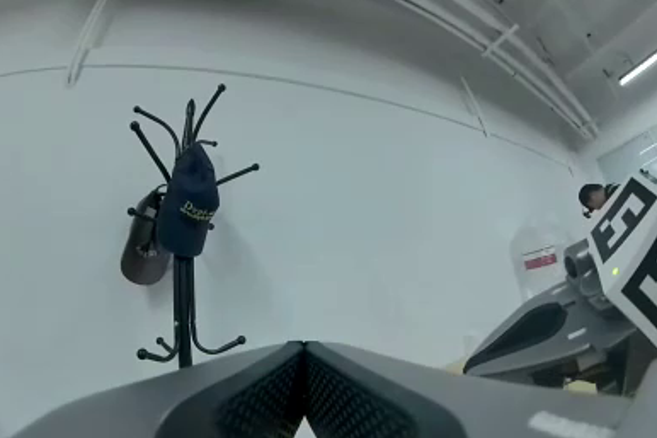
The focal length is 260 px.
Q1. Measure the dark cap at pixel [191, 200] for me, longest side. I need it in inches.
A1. 9.1 inches

